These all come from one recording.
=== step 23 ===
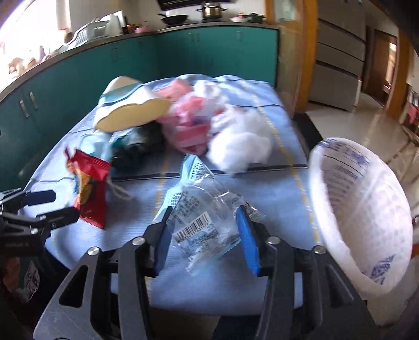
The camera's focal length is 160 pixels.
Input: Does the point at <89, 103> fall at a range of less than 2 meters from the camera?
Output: yes
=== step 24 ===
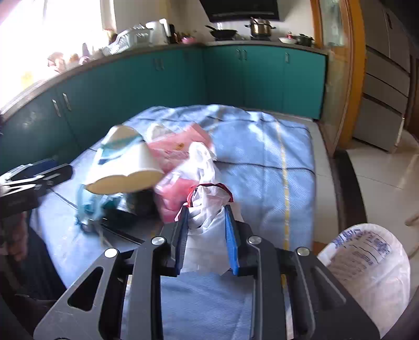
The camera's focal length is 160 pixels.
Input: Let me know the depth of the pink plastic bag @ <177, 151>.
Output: about 0.255 meters
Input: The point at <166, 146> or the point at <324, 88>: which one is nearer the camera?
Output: the point at <166, 146>
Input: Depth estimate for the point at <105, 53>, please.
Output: about 0.861 meters
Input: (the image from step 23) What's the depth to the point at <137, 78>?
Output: about 1.132 meters
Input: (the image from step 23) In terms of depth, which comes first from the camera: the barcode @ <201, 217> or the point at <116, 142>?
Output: the barcode @ <201, 217>
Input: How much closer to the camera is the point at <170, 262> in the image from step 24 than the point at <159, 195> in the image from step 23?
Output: 0.098 meters
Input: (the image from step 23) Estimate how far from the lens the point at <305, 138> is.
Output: about 0.990 meters
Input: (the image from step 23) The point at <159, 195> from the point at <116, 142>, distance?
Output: about 0.081 meters
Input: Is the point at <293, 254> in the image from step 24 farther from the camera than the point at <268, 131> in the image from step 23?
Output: no
